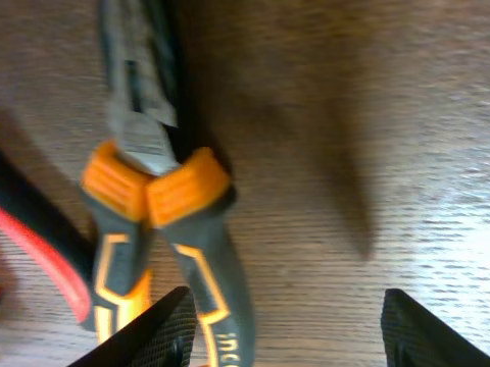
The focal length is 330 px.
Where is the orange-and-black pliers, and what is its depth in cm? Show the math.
Position in the image: (157, 187)
Endpoints: (84, 192), (229, 177)
Size in the image = √((229 − 84)² + (192 − 177)²) = 146 px
Real size ≈ 3.9 cm
Depth = focal length × real size / size in the image = 330 × 3.9 / 146 = 8.8 cm
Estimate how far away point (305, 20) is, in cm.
7.8
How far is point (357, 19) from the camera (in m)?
0.076
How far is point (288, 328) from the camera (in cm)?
12.9
